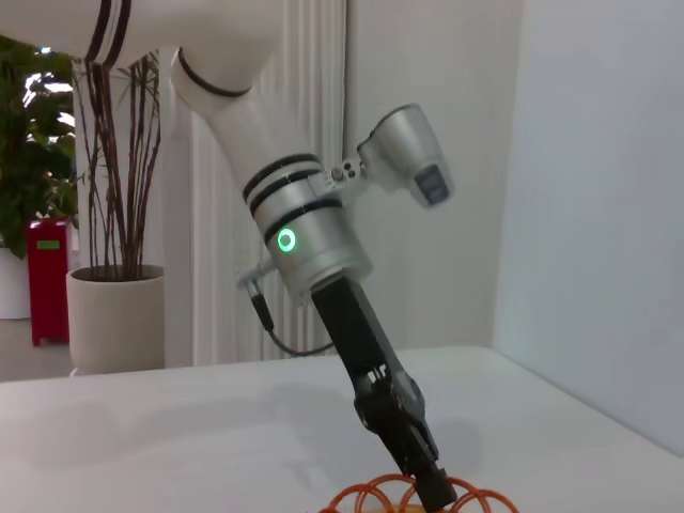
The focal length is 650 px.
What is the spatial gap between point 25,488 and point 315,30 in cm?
136.4

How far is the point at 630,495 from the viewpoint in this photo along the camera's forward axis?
49.2 centimetres

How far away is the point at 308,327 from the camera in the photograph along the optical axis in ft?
5.65

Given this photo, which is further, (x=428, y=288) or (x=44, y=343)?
(x=44, y=343)

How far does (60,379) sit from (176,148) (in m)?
1.03

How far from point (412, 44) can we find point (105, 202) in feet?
4.56

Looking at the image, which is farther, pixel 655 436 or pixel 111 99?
pixel 111 99

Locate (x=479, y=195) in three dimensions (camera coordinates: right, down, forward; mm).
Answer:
(219, -106, 1090)

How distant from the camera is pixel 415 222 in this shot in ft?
4.36

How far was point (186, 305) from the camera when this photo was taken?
1666 mm

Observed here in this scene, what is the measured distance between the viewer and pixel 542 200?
0.73 meters

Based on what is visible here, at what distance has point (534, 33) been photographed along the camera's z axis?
74.7 centimetres

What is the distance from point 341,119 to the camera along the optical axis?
66.73 inches

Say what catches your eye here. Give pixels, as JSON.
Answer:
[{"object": "basket", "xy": [363, 498]}]

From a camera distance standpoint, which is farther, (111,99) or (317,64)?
(111,99)

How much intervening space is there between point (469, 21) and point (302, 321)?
88.7 cm

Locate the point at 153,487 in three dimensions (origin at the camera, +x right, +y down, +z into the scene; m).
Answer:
(-0.145, 0.171, 0.485)

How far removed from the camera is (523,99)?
2.521ft
